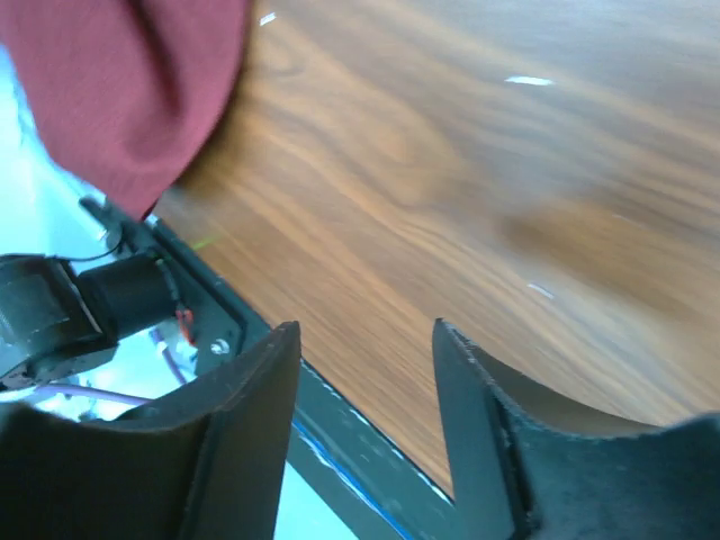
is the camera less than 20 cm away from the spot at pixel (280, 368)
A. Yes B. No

A.

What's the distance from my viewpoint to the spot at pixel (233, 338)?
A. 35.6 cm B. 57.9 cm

A.

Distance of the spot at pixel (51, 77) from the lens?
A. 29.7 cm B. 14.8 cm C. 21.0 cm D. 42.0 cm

A.

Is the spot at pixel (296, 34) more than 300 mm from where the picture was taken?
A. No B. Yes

A.

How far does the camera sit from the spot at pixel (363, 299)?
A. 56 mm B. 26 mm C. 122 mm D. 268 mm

D.

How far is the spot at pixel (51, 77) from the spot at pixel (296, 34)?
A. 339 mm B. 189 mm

B.

